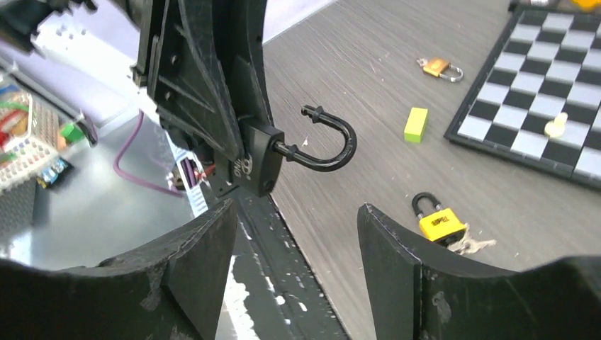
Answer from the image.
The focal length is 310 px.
Work out how far left or right the yellow padlock seen at <443, 228> is from the claw.

17.9 centimetres to the right.

From the tips of the fingers, how far forward along the approach axis is the yellow padlock seen at <443, 228>?

About 10.6 centimetres.

